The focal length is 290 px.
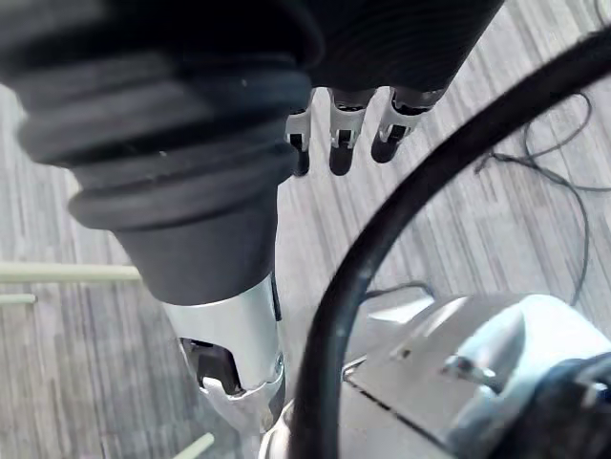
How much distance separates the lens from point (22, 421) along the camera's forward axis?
2.338 ft

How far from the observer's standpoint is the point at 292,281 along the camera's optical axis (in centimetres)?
59.4

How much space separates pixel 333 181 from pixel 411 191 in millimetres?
542

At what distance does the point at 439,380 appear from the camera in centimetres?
7.3

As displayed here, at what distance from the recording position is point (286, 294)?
1.946 ft

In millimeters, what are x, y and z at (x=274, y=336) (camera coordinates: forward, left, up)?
(82, 7, -27)

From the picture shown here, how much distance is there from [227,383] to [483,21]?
0.11 metres

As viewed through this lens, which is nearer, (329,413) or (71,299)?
(329,413)

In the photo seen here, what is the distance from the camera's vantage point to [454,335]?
0.260 feet

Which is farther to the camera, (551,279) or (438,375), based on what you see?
(551,279)

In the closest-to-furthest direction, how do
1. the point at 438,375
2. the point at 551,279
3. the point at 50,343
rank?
1. the point at 438,375
2. the point at 551,279
3. the point at 50,343

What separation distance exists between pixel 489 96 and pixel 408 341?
0.67 m

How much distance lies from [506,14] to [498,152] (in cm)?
29.4

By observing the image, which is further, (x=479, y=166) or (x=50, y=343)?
(x=50, y=343)

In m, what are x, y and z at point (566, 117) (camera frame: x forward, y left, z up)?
(0.526, -0.491, 0.227)

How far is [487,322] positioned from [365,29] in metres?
0.08

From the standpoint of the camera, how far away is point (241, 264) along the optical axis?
0.06m

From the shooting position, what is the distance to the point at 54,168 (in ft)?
2.60

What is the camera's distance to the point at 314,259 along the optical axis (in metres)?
0.59

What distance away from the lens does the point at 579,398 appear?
7.8 cm

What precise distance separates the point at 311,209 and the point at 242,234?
55.3 centimetres

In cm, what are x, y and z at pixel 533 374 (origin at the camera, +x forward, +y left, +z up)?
(8.8, -7.2, -4.1)

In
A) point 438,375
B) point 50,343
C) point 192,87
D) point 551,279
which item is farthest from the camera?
point 50,343
